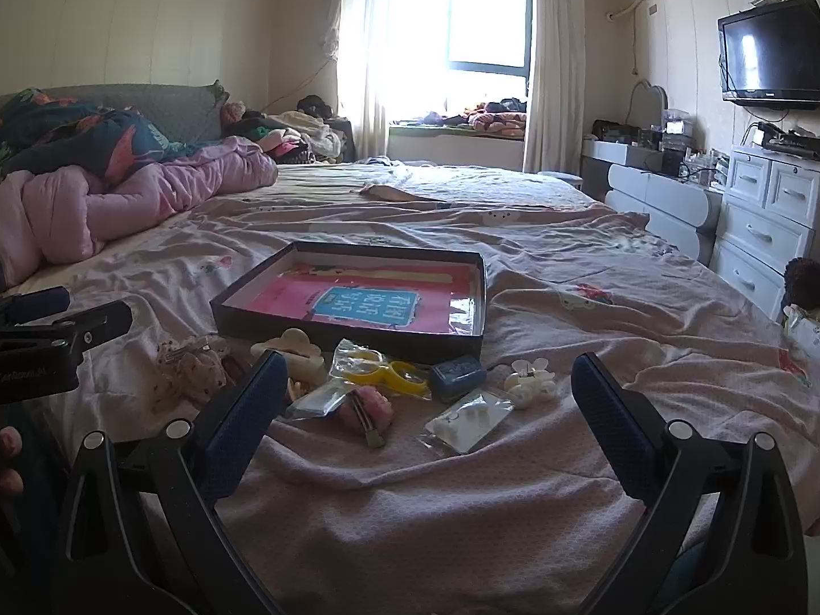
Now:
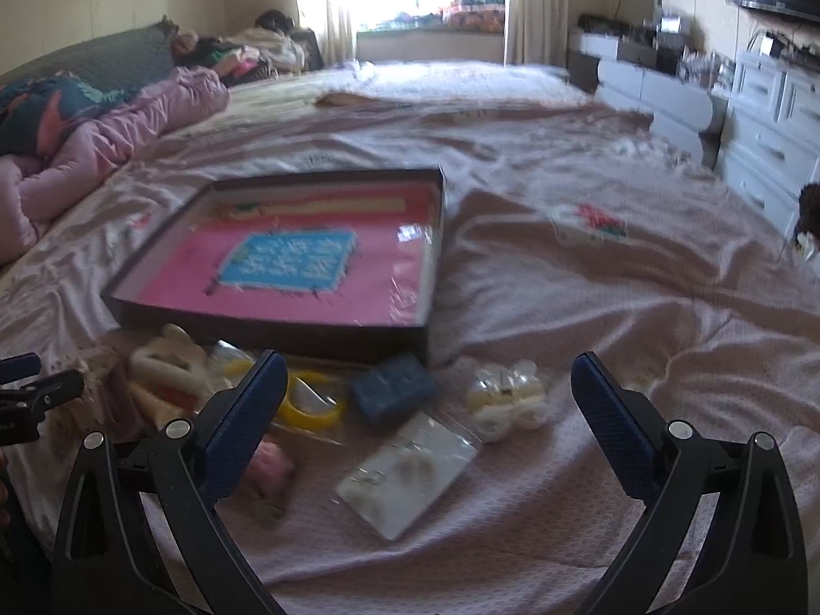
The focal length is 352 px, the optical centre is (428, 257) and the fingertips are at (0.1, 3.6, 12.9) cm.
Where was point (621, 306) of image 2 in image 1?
[603, 339]
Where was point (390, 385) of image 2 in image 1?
[459, 369]
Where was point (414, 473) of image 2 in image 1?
[476, 415]
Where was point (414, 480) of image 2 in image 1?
[476, 420]
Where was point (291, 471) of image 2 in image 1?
[392, 419]
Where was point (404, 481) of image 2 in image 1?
[470, 419]
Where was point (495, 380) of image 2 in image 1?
[523, 369]
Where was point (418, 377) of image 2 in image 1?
[476, 366]
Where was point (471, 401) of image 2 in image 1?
[507, 384]
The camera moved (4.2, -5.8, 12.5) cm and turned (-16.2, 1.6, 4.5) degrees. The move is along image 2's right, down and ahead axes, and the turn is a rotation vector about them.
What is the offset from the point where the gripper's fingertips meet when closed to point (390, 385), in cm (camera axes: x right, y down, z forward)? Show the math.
Match in image 1: (459, 369)
Lens distortion: small
With the camera's turn undone = (459, 369) rotated by (16.2, -1.6, -4.5) degrees = (452, 264)
Parallax in y = 264 - 385 = -121 px
Pixels from centre = 264 - 257 = 7 px
Depth = (focal length * move down - pixels from centre * move ahead) / parallax = (352 * (-5.8) - 7 * 12.5) / (-121) = (-2041.6 - 87.5) / (-121) = -2129.1 / (-121) = 17.6 cm
Right of the camera ≈ -2.0 cm
Down from the camera ≈ 6.8 cm
From the fingertips = (right, down, depth) - fingertips = (-2.0, 6.8, 17.6) - (0.1, 3.6, 12.9) = (-2.1, 3.2, 4.7) cm
If I closed now, would that point be between the fingertips? no
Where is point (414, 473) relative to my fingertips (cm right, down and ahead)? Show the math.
Match in image 1: (476, 415)
Lens distortion: significant, but it mostly cancels in the depth
With the camera's turn undone = (476, 415) rotated by (16.2, -1.6, -4.5) degrees = (470, 303)
Parallax in y = 303 - 473 = -170 px
Pixels from centre = 303 - 257 = 46 px
Depth = (focal length * move down - pixels from centre * move ahead) / parallax = (352 * (-5.8) - 46 * 12.5) / (-170) = (-2041.6 - 575) / (-170) = -2616.6 / (-170) = 15.4 cm
Right of the camera ≈ -0.7 cm
Down from the camera ≈ 10.9 cm
From the fingertips = (right, down, depth) - fingertips = (-0.7, 10.9, 15.4) - (0.1, 3.6, 12.9) = (-0.8, 7.3, 2.5) cm
If I closed now, would that point be between the fingertips? no
